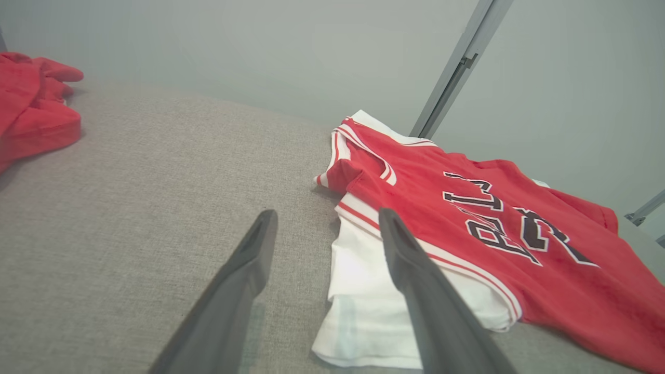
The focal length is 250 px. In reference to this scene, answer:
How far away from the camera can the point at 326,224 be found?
8.16 inches

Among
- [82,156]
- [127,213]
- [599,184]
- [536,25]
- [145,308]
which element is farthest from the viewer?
[599,184]

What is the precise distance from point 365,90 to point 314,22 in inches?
7.16

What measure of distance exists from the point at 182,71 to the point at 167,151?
1.471 feet

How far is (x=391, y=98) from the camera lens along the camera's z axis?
627 millimetres

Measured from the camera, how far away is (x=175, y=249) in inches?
6.18

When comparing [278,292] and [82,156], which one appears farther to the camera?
[82,156]

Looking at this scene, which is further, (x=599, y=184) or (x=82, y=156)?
(x=599, y=184)

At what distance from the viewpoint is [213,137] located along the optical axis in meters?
0.260

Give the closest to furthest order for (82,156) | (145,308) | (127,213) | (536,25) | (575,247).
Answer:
(145,308) < (127,213) < (82,156) < (575,247) < (536,25)

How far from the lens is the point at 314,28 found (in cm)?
52.3

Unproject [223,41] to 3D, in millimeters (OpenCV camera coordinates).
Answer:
(-228, -328, 524)

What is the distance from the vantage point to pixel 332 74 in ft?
1.912

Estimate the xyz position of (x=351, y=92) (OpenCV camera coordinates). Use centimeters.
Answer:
(4.8, -25.5, 61.2)

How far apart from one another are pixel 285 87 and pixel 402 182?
44.0 cm

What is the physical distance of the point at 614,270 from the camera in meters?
0.240

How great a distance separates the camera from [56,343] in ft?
0.358

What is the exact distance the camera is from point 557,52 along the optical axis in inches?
22.43

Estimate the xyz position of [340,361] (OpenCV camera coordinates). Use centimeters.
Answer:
(0.4, 8.9, 13.5)

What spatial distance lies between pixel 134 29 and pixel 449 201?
671 mm

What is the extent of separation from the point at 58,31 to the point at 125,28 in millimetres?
146

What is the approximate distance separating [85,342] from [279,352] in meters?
0.092
